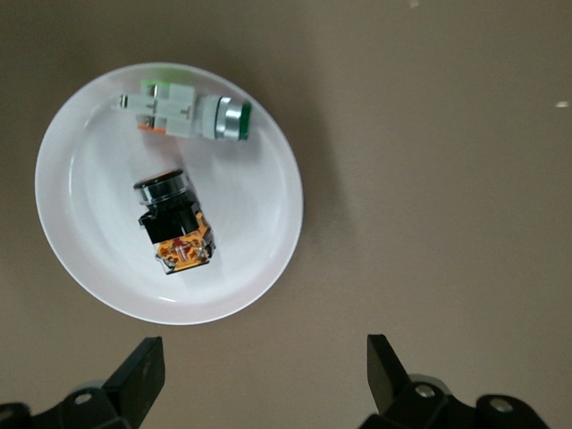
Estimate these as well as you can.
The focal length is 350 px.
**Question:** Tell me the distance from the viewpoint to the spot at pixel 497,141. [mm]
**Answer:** About 249 mm.

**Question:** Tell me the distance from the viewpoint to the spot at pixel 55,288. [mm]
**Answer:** Looks like 270 mm.

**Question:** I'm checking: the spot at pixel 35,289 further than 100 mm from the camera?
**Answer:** yep

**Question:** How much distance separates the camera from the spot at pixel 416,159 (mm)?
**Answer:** Roughly 251 mm from the viewpoint.

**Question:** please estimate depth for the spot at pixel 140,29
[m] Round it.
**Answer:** It's 0.23 m away.

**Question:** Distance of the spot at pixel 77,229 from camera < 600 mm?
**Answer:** yep

